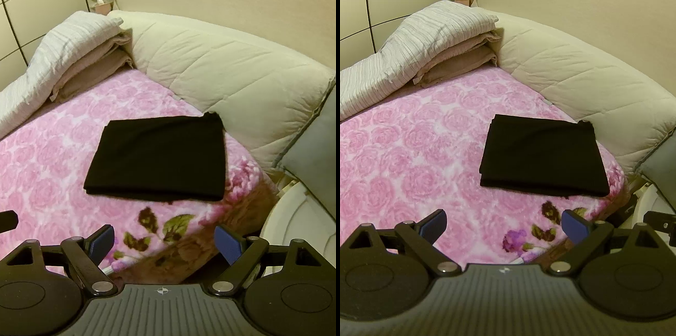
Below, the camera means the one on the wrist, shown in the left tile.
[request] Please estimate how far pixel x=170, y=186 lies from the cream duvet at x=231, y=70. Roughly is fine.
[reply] 35 cm
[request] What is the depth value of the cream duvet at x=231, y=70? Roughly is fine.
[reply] 49 cm
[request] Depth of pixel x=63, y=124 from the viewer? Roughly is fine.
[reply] 73 cm
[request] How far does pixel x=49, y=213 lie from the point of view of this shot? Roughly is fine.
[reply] 49 cm
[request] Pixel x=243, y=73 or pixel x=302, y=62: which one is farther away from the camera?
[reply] pixel x=243, y=73
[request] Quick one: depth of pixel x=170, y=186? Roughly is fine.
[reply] 45 cm
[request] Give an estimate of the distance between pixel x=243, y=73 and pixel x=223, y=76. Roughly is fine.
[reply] 7 cm
